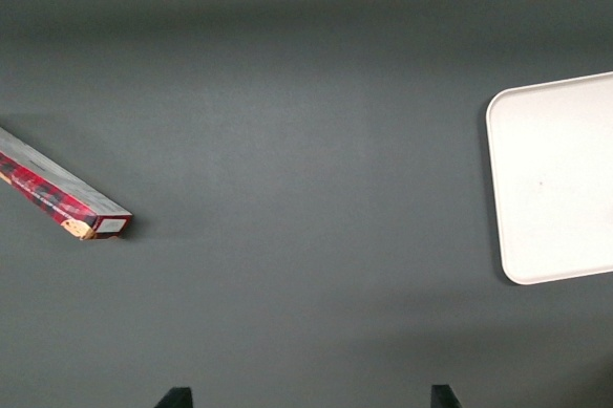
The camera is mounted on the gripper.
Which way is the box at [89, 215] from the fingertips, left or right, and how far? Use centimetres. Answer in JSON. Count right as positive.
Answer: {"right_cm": -27.9}
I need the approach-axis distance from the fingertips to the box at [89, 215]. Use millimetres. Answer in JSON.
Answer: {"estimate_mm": 326}
